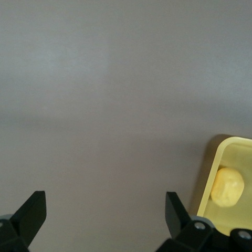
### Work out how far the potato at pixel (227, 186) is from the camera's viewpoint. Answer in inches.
17.2 in

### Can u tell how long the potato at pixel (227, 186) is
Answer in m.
0.089 m

